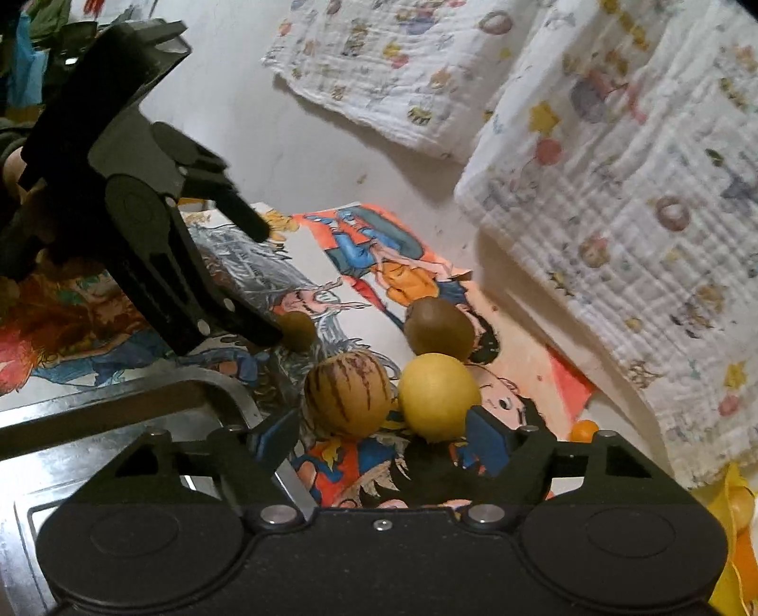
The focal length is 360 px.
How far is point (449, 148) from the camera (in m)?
0.361
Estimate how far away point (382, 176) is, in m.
0.460
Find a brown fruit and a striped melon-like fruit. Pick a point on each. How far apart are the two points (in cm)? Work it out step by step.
Brown fruit: at (435, 326), depth ≈ 28.0 cm
Striped melon-like fruit: at (348, 392), depth ≈ 19.2 cm
Gap in the image plane ≈ 7.0 cm
Depth gap = 28.0 - 19.2 = 8.8 cm
Straight-line distance = sqrt(gap in the image plane^2 + depth gap^2) = sqrt(7.0^2 + 8.8^2) = 11.2 cm
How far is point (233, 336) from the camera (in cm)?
22.7
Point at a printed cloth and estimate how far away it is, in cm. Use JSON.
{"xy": [611, 169], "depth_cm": 24.9}
